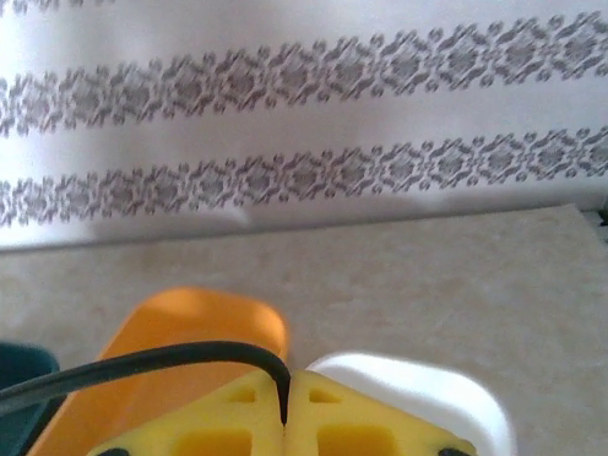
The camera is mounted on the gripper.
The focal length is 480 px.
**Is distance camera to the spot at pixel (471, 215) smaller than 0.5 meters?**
no

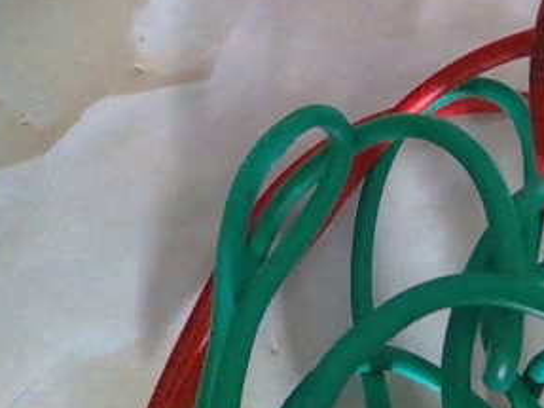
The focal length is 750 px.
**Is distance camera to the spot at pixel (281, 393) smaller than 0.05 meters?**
no

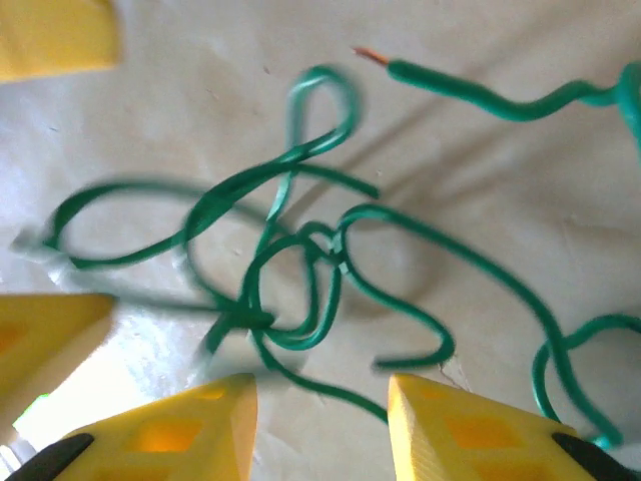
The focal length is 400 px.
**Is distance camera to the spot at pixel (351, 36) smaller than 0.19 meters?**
yes

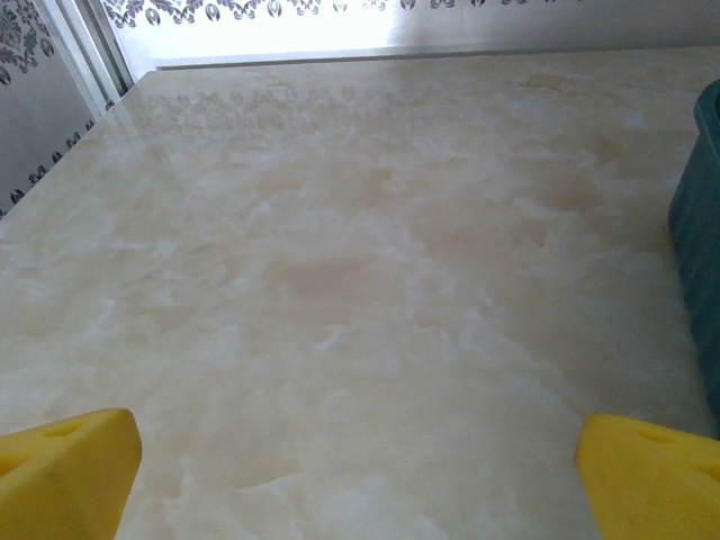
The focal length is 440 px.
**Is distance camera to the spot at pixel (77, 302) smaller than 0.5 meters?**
yes

